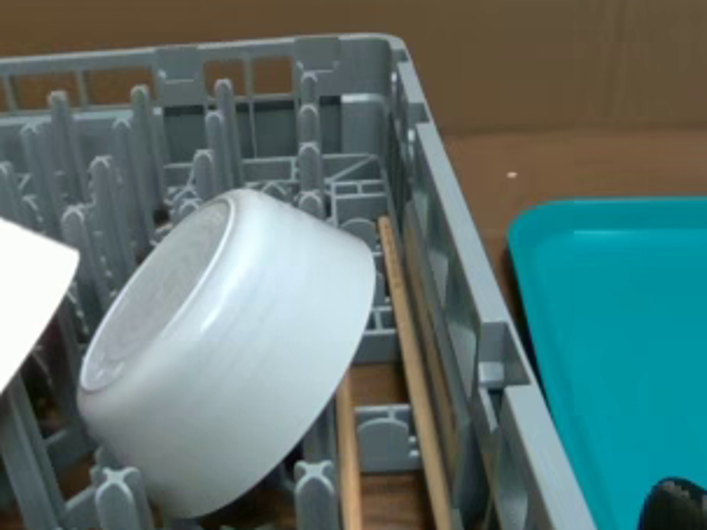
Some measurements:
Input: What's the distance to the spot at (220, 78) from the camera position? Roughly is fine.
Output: 51 cm
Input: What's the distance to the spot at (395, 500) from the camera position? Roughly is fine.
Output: 30 cm
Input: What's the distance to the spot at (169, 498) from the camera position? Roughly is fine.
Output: 23 cm
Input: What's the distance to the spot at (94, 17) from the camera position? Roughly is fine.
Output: 57 cm
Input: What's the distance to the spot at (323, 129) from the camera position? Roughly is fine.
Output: 54 cm
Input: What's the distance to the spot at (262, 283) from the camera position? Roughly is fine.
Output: 23 cm
